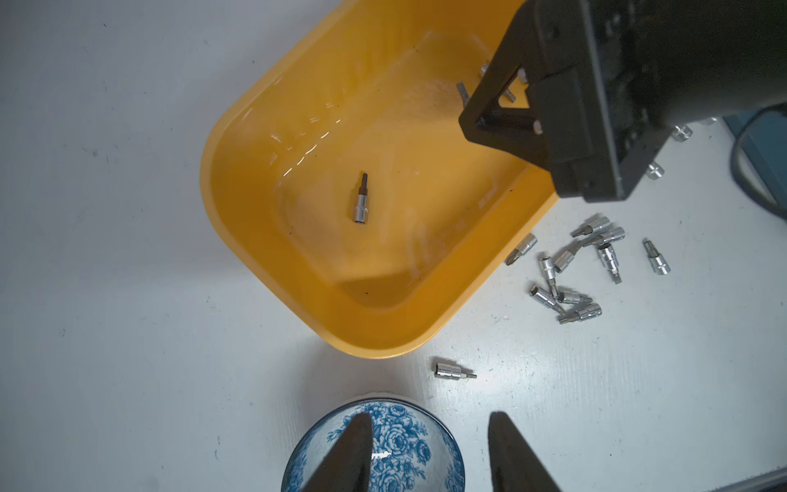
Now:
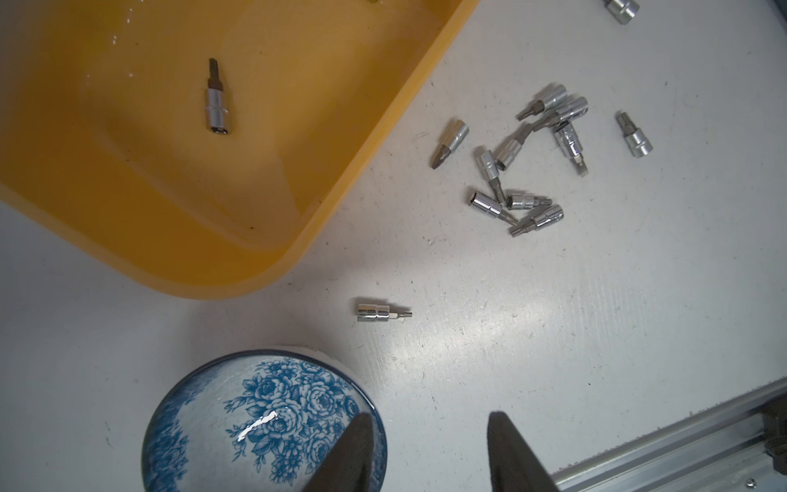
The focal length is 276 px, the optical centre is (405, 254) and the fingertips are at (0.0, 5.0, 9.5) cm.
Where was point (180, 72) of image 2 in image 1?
[339, 178]
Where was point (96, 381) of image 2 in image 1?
[219, 400]
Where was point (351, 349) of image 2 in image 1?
[423, 399]
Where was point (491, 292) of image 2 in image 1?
[538, 365]
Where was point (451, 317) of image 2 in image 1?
[505, 382]
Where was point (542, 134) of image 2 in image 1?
[588, 249]
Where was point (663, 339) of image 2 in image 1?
[672, 423]
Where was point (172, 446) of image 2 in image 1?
[300, 466]
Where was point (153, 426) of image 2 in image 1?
[297, 448]
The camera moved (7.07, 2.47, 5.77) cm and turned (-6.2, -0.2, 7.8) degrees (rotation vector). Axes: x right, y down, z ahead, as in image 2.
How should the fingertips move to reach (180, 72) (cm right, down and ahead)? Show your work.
Same point in image 1: (339, 178)
Lens distortion: small
Without the rotation = (339, 178) rotated by (6.2, 0.2, -7.8) degrees = (326, 155)
Shift in x = 326 - 180 = 146 px
Pixels from centre = 326 - 405 = -79 px
Depth = (focal length * move right - pixels from centre * move ahead) / shift = (276 * 7.07 - (-79) * 5.77) / 146 = (1951.32 - (-455.83)) / 146 = 2407.15 / 146 = 16.5 cm
Right of the camera ~ -13.5 cm
Down from the camera ~ -10.2 cm
Offset = (right, down, depth) - fingertips = (-13.5, -10.2, 16.5) - (0.0, 5.0, 9.5) = (-13.5, -15.2, 7.0) cm
Between the fingers? no
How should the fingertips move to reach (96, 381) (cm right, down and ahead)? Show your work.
Same point in image 1: (219, 400)
Lens distortion: small
Without the rotation = (219, 400) rotated by (6.2, 0.2, -7.8) degrees = (249, 386)
Shift in x = 249 - 96 = 153 px
Pixels from centre = 249 - 405 = -156 px
Depth = (focal length * move right - pixels from centre * move ahead) / shift = (276 * 7.07 - (-156) * 5.77) / 153 = (1951.32 - (-900.12)) / 153 = 2851.44 / 153 = 18.6 cm
Right of the camera ~ -20.9 cm
Down from the camera ~ 8.0 cm
Offset = (right, down, depth) - fingertips = (-20.9, 8.0, 18.6) - (0.0, 5.0, 9.5) = (-20.9, 3.0, 9.1) cm
Between the fingers? no
